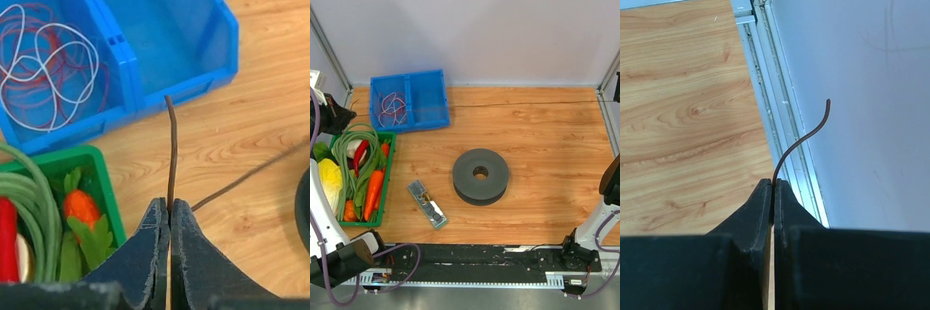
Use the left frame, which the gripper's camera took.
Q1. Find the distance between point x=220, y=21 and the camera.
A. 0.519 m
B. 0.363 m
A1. A. 0.519 m

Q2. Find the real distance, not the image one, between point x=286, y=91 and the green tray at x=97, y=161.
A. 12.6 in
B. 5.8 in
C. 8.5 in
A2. A. 12.6 in

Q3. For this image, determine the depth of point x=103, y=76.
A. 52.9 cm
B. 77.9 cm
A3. A. 52.9 cm

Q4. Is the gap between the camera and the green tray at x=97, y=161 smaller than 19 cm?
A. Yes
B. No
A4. B. No

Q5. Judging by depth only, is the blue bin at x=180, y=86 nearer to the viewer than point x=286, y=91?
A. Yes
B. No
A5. A. Yes

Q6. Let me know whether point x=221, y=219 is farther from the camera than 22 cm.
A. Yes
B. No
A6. A. Yes

